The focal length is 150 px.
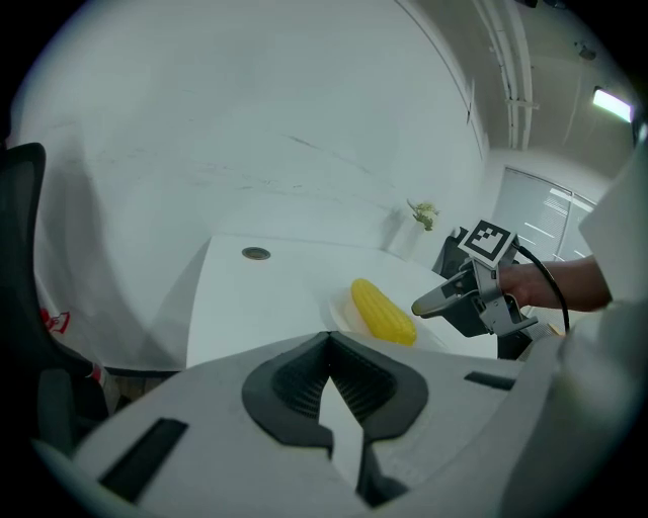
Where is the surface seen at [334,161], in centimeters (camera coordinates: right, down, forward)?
(2.8, -33.0, 46.2)

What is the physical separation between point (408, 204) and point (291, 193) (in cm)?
66.0

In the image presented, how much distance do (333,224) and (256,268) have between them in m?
0.36

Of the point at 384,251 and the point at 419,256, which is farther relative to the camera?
the point at 419,256

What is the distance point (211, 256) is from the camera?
0.29 m

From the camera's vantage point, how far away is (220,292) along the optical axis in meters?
0.21

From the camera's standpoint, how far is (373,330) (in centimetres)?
19.5

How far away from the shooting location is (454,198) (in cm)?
107.9

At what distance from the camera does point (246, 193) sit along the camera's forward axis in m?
0.38

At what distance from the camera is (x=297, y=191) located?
454mm

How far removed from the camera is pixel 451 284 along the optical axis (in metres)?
0.19

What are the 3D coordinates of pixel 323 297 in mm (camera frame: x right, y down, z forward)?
(-5, 73, 282)

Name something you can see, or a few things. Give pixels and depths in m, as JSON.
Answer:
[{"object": "corn", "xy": [383, 312], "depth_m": 0.198}]

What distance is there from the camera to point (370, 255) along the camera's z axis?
64.2cm

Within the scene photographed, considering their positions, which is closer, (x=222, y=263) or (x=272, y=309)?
(x=272, y=309)

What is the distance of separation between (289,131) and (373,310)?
494mm

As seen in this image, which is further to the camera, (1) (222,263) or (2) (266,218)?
(2) (266,218)

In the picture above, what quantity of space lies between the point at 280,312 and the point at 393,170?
28.29 inches
